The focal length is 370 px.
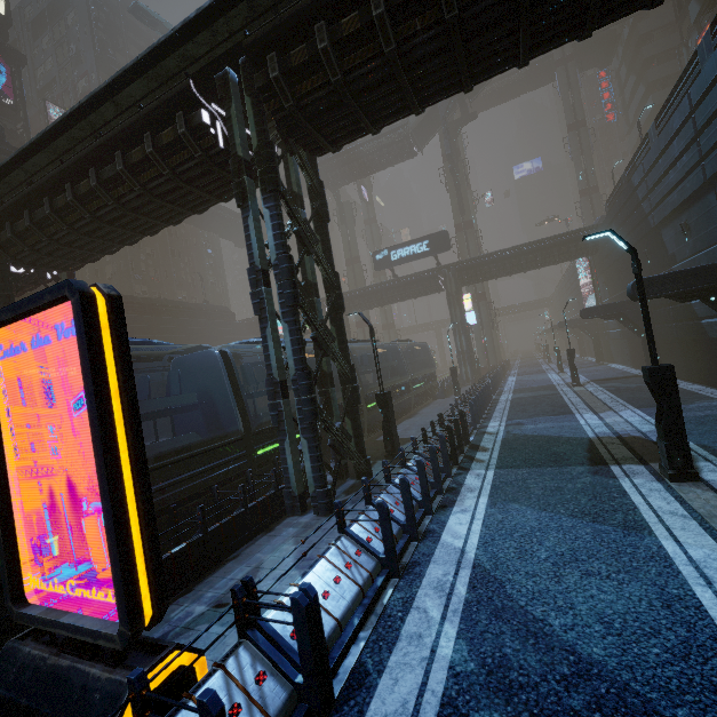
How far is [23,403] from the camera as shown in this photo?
482 cm

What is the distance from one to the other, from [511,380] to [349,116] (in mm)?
30561

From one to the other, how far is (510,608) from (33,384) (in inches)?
405

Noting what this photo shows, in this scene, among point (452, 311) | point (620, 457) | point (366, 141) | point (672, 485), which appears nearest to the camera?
point (672, 485)

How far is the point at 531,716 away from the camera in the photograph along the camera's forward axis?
11.4ft

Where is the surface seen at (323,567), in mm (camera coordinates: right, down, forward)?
(-532, 3143, 5480)

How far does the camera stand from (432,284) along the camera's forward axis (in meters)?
37.1

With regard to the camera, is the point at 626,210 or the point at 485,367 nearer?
the point at 626,210

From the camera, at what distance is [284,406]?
956 centimetres

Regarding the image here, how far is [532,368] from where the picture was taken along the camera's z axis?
44.4 meters

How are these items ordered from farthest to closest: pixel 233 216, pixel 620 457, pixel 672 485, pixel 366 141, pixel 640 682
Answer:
pixel 233 216 → pixel 366 141 → pixel 620 457 → pixel 672 485 → pixel 640 682

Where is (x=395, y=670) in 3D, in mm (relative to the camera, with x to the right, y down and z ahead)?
(425, 3632, 4246)

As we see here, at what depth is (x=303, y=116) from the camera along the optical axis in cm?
940

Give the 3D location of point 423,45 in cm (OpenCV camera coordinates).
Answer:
(142, -681, 797)

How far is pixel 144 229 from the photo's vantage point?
46.7ft

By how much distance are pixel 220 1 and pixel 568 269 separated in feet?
191

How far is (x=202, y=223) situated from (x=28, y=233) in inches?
1518

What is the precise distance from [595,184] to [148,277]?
2347 inches

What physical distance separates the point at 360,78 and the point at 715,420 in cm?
1457

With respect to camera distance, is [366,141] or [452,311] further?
[366,141]

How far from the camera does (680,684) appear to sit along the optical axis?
354 centimetres

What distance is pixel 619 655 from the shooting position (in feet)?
13.0

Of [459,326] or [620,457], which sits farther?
[459,326]
